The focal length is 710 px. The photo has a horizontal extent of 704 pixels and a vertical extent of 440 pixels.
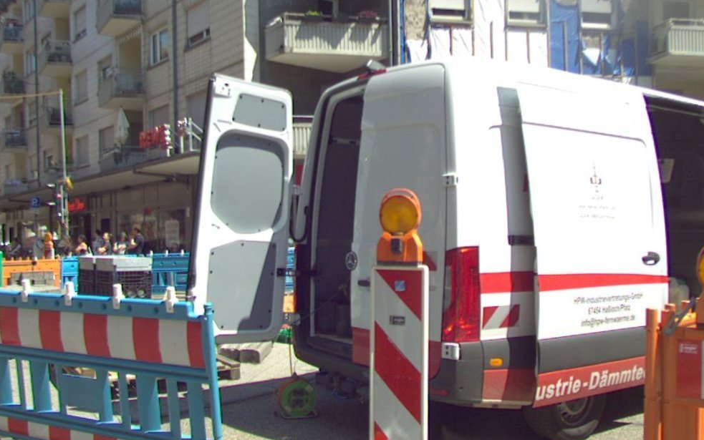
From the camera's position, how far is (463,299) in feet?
10.7

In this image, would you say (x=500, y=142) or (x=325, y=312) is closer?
(x=500, y=142)

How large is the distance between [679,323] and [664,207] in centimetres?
74

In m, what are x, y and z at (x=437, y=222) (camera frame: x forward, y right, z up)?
(4.40, 0.51, -0.01)

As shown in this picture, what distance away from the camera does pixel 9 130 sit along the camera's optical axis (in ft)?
135

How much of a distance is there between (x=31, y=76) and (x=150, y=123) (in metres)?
16.2

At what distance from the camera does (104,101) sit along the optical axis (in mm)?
28840

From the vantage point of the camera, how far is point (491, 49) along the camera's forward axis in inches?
167

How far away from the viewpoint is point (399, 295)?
5572mm

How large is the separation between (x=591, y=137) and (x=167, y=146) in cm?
1813

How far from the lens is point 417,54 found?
4.78 meters

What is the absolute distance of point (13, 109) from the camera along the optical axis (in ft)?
132

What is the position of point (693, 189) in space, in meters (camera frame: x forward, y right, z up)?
(5.04, 2.33, 0.20)

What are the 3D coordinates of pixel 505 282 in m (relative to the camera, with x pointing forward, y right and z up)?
(3.50, 0.74, -0.30)

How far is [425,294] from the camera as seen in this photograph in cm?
363

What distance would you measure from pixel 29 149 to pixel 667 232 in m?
39.0

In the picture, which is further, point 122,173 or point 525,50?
point 122,173

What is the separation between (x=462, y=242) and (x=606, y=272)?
3.59ft

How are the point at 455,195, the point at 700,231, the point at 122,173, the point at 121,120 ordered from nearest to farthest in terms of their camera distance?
the point at 455,195 → the point at 700,231 → the point at 122,173 → the point at 121,120

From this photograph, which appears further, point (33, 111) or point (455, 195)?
point (33, 111)

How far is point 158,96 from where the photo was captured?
24.6 meters

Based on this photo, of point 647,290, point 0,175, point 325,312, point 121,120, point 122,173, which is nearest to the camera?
point 647,290

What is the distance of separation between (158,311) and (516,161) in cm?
534
